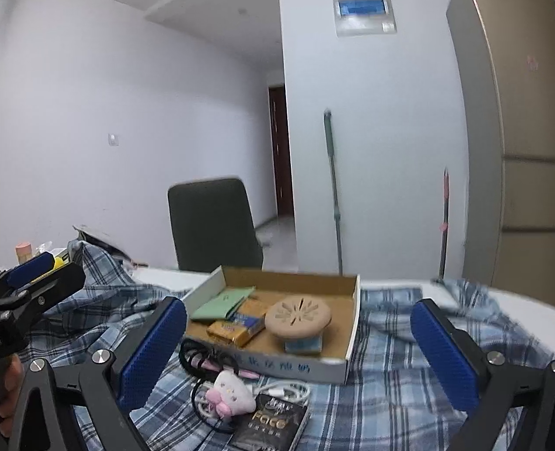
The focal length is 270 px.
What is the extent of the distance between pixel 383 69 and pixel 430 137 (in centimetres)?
42.7

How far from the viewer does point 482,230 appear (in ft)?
2.951

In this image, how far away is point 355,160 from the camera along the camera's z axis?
1315mm

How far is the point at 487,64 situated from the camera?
591mm

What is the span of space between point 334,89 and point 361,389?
4.518 ft

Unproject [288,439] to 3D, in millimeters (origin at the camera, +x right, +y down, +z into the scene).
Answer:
(5, 170, 164)

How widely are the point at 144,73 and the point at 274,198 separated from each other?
292.9cm

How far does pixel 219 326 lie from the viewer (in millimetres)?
338

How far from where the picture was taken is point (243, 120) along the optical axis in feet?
11.330

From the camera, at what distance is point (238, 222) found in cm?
119.8

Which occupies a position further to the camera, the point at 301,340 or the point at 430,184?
the point at 430,184

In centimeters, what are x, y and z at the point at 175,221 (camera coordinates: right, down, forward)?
(-45.3, -1.7, 113.5)

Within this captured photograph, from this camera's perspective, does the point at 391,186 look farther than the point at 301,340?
Yes

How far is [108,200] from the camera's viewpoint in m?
1.666

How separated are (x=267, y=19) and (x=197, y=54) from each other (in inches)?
33.21

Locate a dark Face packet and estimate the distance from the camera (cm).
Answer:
(271, 428), 17.3 cm

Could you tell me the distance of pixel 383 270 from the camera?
1390mm

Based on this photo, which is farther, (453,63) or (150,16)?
(150,16)
